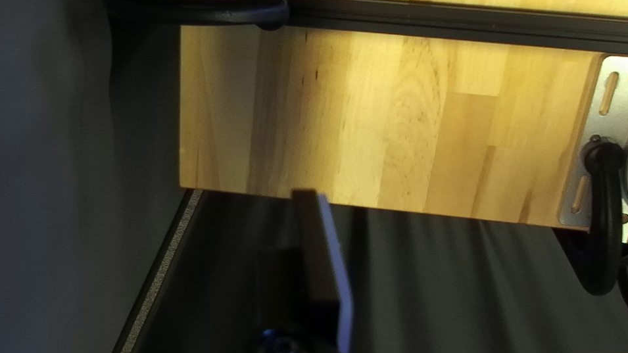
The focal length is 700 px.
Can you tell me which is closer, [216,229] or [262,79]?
[262,79]

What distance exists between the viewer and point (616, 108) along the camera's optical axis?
1.637ft

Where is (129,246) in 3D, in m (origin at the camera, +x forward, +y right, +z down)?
(0.705, -0.192, 0.073)

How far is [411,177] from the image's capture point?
0.53 metres

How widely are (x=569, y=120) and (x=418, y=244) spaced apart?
28.8 cm

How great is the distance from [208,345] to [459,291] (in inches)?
10.20

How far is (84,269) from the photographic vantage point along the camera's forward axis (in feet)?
1.97

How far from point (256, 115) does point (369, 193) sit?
10.4 cm

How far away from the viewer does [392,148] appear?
523mm

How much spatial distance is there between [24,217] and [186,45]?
0.560 feet

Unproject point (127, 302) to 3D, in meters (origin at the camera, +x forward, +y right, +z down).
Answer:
(0.713, -0.196, 0.133)

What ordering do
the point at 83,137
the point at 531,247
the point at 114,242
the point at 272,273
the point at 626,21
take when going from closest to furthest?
the point at 272,273 → the point at 626,21 → the point at 83,137 → the point at 114,242 → the point at 531,247

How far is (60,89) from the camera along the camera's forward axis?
0.52 metres

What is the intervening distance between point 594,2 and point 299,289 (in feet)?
1.38

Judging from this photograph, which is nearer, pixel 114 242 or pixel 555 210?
pixel 555 210

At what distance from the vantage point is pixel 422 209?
541 millimetres

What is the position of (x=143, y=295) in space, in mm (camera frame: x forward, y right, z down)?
(733, -184, 128)

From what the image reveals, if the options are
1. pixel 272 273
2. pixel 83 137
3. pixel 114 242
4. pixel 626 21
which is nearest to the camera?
pixel 272 273

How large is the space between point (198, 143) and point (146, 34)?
24.7cm

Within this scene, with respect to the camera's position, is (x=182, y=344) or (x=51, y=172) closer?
(x=51, y=172)

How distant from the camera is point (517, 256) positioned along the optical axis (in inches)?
30.37

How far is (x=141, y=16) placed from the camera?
434 millimetres

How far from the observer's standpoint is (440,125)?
0.51 meters
